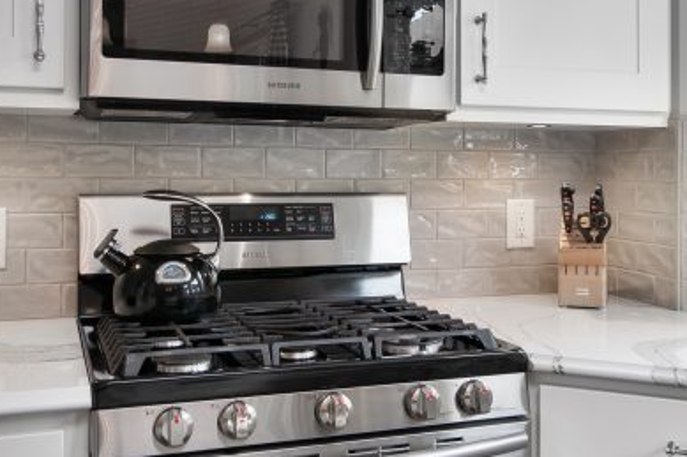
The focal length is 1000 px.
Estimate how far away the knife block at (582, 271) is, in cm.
237.5
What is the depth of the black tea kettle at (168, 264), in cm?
183.1
